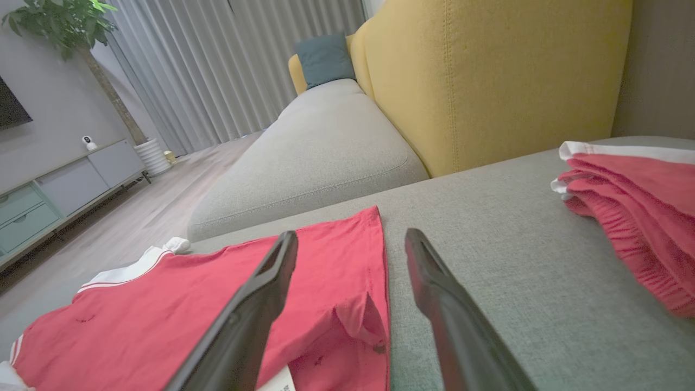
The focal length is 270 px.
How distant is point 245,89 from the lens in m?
3.316

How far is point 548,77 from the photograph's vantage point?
0.389 m

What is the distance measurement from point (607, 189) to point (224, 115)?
13.056ft

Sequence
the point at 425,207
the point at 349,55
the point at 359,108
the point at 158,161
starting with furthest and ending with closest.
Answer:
the point at 158,161
the point at 349,55
the point at 359,108
the point at 425,207

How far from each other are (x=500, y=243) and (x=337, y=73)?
2.515 meters

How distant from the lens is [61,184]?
1.899m

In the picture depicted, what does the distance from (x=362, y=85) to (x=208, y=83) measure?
2.442 m

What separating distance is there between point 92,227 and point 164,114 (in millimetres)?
2024

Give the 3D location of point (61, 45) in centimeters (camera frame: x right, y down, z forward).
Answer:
(-258.3, -154.2, 222.7)

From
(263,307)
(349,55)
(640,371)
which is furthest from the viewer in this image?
(349,55)

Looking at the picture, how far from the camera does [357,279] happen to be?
8.52 inches

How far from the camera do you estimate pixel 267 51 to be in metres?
3.125

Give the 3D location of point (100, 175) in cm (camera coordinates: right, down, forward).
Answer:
(-213.8, -35.9, 224.2)

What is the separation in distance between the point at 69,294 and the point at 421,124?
2.211 feet

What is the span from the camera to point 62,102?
2237mm

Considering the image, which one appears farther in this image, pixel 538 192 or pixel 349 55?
pixel 349 55

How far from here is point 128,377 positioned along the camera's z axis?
7.93 inches

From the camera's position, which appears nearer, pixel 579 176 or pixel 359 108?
pixel 579 176

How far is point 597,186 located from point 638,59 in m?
0.411

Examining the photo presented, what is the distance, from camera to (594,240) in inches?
7.66

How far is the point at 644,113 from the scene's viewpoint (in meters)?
0.394

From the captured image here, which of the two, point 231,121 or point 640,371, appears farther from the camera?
point 231,121

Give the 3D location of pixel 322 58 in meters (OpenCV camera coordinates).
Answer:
(-0.231, -1.407, 2.353)
